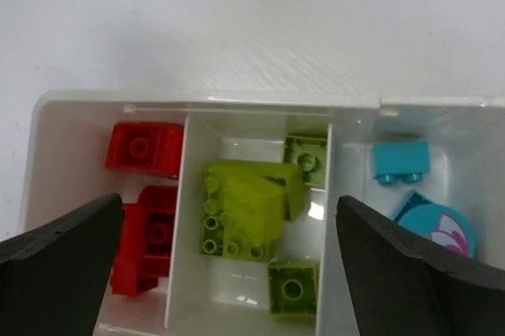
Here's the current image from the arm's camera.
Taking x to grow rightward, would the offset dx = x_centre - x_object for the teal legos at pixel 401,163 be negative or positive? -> negative
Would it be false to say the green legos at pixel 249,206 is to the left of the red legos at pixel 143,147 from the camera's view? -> yes
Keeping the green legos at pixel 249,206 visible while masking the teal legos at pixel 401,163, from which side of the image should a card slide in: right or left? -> right
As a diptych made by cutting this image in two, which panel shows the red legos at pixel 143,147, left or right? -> left
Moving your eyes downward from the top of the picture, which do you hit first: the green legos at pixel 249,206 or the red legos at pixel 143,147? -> the red legos
